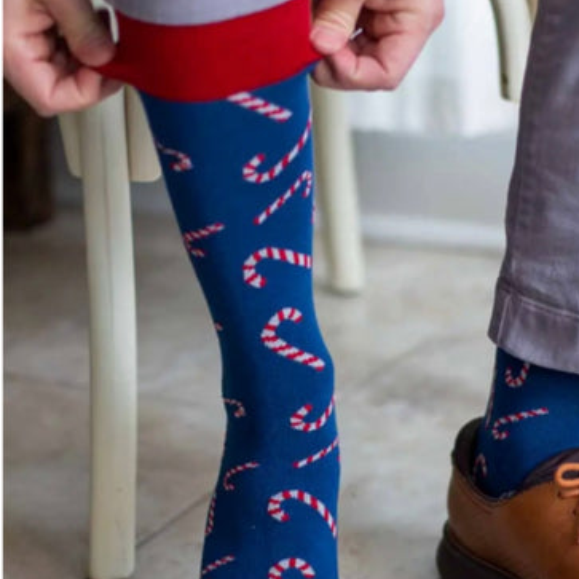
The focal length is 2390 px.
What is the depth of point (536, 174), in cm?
178.1
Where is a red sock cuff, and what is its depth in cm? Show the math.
Pixel: (214, 53)
Endpoints: (98, 69), (308, 40)
Size in pixels = √((308 − 98)² + (69 − 40)²) = 212 px
Actual size ≈ 13.9 cm
Depth = focal length × actual size / size in pixels = 2390 × 13.9 / 212 = 156.7 cm
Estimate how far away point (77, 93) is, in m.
1.617
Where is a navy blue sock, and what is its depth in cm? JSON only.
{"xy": [263, 399], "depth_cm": 167.3}
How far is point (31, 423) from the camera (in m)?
2.328
